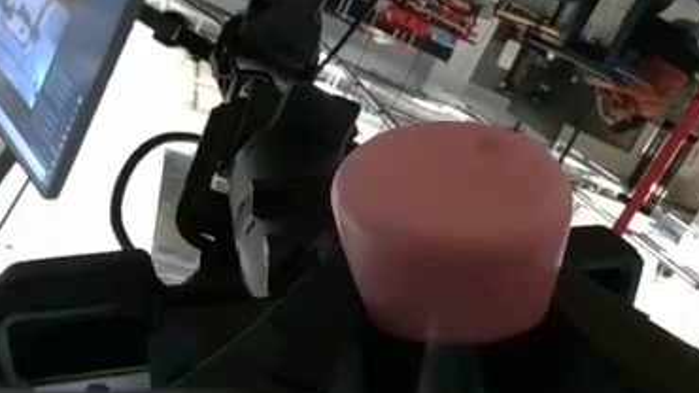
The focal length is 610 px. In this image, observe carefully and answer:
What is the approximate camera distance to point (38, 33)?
2.631 ft

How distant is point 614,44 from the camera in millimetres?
3785

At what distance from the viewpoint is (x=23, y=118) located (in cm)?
80.9

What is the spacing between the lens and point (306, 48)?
52.3cm

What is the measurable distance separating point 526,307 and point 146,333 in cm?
12.7

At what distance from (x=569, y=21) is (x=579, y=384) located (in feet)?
14.569

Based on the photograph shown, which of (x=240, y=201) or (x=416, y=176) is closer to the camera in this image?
(x=416, y=176)

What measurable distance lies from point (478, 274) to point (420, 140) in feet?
0.075

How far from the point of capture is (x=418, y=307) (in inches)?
3.04

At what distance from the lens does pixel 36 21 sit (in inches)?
31.77

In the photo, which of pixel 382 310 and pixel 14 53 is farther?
pixel 14 53

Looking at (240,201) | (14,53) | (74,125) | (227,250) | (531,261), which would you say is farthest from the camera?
(14,53)

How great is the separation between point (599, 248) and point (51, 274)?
16.0 cm

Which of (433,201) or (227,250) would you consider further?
(227,250)

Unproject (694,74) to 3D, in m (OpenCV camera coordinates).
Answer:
(2.226, -0.784, 3.774)

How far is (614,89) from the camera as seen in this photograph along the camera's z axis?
392.6 centimetres

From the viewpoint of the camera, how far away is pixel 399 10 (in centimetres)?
635.1

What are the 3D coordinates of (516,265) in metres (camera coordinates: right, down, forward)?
(0.020, 0.008, 0.073)

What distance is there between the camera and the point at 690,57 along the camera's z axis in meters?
3.776

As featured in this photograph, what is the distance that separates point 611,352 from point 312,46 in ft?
1.585

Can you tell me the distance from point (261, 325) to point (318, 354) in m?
0.010

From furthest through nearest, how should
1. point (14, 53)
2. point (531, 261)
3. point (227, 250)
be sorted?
1. point (14, 53)
2. point (227, 250)
3. point (531, 261)

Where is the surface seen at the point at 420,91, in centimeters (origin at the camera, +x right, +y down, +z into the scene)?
(69.7, -102.6, 591.1)
